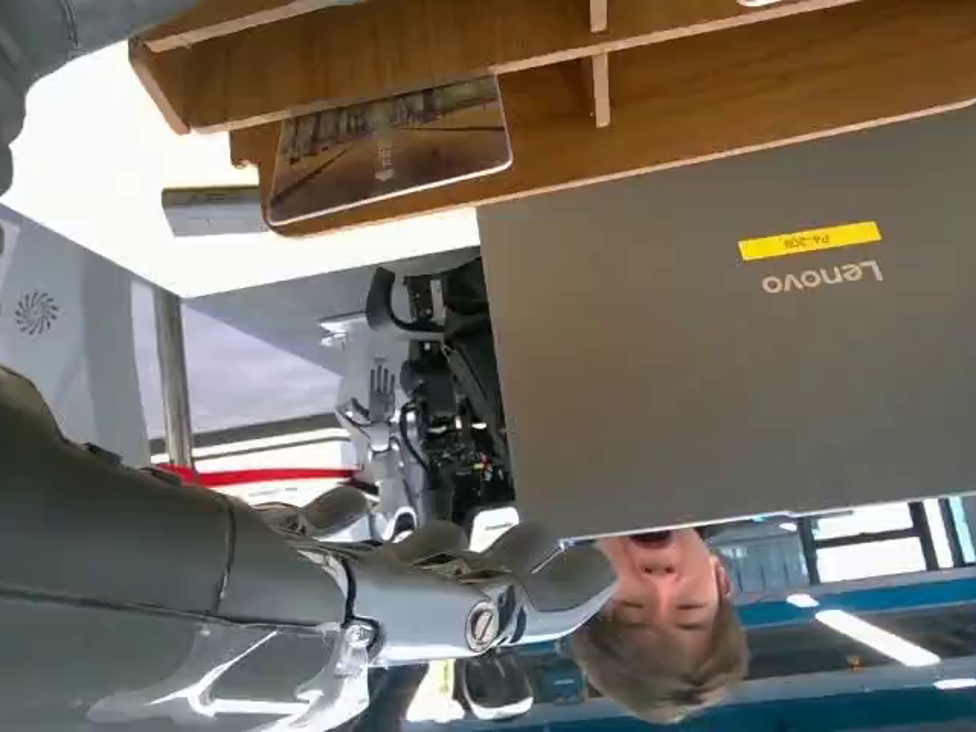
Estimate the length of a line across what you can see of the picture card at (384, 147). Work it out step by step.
True size ≈ 5.4 cm
Endpoints: (271, 175), (506, 119)
Size in the image = √((506 − 271)² + (175 − 119)²) = 242 px
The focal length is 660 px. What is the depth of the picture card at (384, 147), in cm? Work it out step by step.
Distance = focal length × true size / size in the image = 660 × 5.4 / 242 = 14.7 cm
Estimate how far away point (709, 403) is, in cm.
33.2
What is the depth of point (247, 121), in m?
0.158
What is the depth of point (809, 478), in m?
0.311
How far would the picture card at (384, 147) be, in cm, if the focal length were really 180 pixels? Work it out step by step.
Distance = focal length × true size / size in the image = 180 × 5.4 / 242 = 4.0 cm
